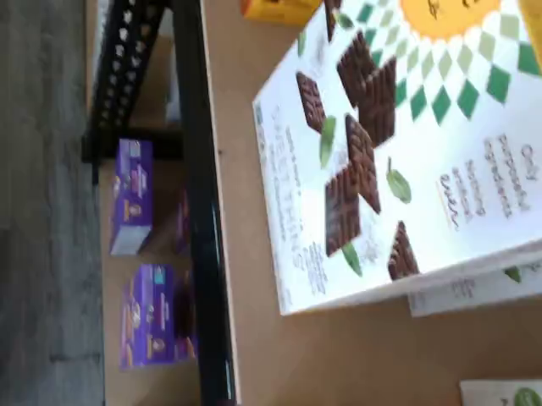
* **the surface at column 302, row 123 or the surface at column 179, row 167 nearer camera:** the surface at column 302, row 123
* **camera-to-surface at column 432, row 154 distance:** 0.18 m
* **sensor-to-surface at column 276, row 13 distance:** 0.36 m
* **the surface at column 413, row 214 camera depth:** 0.19 m
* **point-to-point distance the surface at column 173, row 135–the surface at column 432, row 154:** 0.82 m
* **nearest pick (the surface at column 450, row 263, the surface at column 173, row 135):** the surface at column 450, row 263
